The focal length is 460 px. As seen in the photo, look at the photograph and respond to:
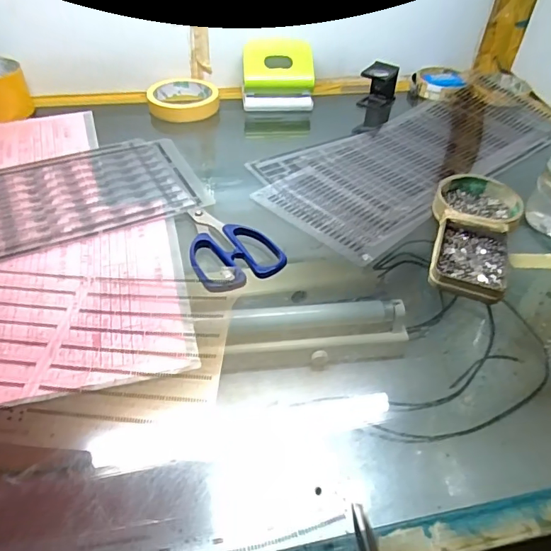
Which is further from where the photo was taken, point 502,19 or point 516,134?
point 502,19

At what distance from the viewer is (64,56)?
2.025 feet

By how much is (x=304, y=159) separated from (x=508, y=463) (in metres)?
0.40

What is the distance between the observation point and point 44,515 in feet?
0.83

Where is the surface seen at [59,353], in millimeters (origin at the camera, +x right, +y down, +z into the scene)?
(-156, 56, 329)

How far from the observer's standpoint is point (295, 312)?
1.731 feet

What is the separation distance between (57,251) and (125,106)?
0.33 m

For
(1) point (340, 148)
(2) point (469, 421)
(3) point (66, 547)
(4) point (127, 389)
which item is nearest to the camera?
(3) point (66, 547)

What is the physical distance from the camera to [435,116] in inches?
25.35

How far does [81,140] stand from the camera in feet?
1.82

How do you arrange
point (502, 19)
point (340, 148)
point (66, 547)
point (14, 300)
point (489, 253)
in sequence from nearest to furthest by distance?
point (66, 547) < point (14, 300) < point (489, 253) < point (340, 148) < point (502, 19)

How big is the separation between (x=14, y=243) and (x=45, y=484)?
23.5 centimetres

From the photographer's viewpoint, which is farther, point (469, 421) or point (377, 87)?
point (377, 87)

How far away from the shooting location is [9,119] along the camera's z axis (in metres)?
0.59

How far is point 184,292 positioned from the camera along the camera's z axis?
0.38m

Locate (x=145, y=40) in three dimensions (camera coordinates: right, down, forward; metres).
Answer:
(-0.181, -0.328, 0.637)

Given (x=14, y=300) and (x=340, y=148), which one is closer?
(x=14, y=300)

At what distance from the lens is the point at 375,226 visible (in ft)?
1.49

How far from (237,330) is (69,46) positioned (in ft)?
1.48

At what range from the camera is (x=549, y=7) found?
67.5cm

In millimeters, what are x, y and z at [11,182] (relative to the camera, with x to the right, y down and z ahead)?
(-279, -99, 483)

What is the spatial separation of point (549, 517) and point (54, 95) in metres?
0.71

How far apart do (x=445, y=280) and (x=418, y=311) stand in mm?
240
